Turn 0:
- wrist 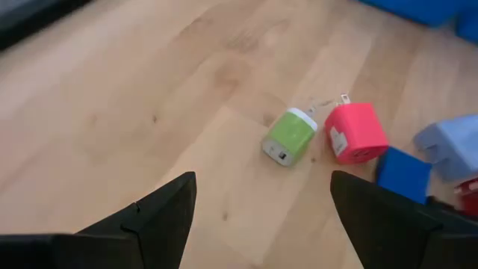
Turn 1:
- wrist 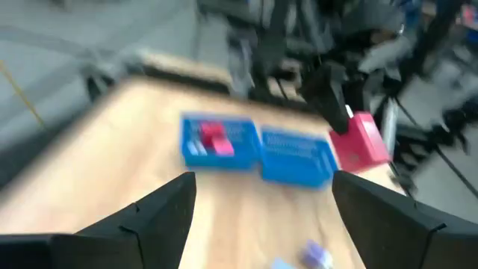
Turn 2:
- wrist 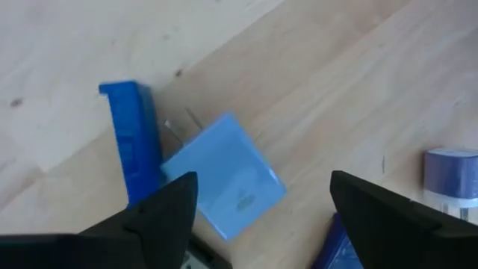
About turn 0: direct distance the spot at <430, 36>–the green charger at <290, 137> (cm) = 25.8
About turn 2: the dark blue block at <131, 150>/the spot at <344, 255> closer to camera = dark blue block at <131, 150>
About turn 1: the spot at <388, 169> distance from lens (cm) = 59.3
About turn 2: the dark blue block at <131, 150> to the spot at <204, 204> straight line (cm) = 4.2
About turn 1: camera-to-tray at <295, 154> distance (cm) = 55.1
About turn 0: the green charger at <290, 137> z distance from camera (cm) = 17.5
